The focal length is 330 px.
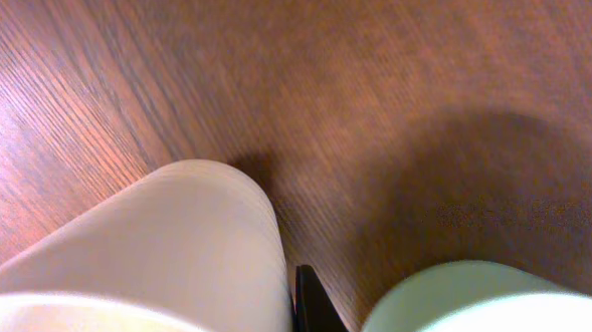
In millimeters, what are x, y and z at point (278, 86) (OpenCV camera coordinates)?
(-7, -34, 139)

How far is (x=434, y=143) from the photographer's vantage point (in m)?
0.14

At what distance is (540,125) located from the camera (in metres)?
0.14

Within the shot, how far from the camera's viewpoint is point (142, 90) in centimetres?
13.9

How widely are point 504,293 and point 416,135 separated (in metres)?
0.07

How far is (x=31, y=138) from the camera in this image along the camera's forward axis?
0.14 metres

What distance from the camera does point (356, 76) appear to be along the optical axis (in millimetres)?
138

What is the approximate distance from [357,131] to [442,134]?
3.7cm

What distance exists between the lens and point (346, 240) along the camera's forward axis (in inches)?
5.92

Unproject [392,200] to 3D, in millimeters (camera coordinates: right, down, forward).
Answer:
(43, 15, 147)

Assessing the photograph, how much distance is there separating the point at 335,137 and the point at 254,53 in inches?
1.94

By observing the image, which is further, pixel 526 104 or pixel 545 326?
pixel 526 104

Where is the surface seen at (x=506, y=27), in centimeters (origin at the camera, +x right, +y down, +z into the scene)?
(8.7, -5.8, 13.5)

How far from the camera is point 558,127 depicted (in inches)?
5.60

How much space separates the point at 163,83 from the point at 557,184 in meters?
0.18

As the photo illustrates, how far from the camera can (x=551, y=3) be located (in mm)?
134

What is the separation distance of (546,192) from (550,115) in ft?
0.11

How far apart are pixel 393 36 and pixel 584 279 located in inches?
5.74

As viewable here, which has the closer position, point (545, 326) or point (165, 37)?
point (545, 326)

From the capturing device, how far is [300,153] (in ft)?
0.47
